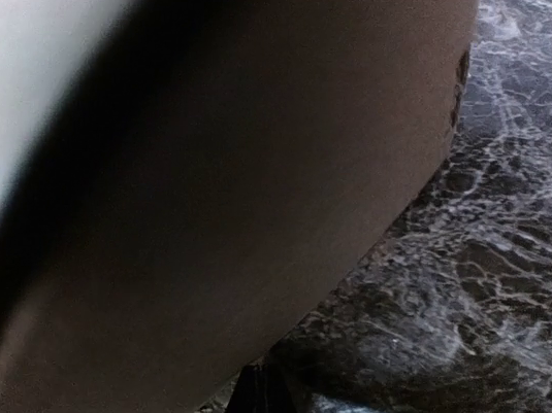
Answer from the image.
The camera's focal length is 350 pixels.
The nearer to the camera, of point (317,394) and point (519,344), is point (519,344).
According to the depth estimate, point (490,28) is 9.1 centimetres from the camera.
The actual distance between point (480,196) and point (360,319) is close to 4.6 centimetres.
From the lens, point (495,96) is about 8.6 centimetres away.
